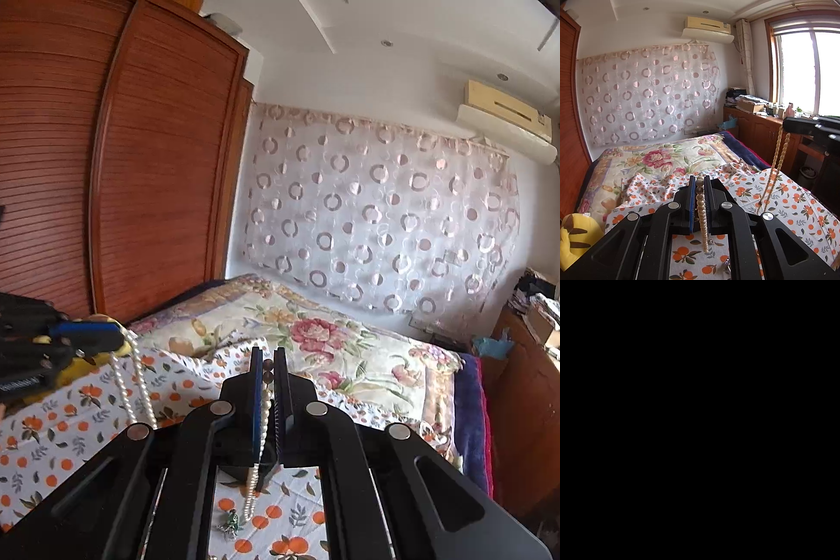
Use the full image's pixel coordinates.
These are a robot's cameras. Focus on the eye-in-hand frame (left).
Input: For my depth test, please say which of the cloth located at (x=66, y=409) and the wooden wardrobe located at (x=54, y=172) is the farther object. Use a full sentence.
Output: Given the cloth located at (x=66, y=409) and the wooden wardrobe located at (x=54, y=172), the farther one from the lens is the wooden wardrobe.
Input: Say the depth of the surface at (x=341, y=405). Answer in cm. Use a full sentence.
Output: The distance between the lens and the surface at (x=341, y=405) is 80.0 centimetres.
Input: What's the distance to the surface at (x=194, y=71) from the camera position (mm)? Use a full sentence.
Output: The surface at (x=194, y=71) is at a depth of 864 millimetres.
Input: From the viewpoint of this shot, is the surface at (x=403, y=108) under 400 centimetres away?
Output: Yes.
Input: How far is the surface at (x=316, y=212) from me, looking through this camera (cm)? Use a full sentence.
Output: From the viewpoint of this photo, the surface at (x=316, y=212) is 209.4 centimetres away.
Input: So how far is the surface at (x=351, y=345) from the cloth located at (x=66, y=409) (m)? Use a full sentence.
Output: Between the surface at (x=351, y=345) and the cloth located at (x=66, y=409), the distance is 1.103 metres.
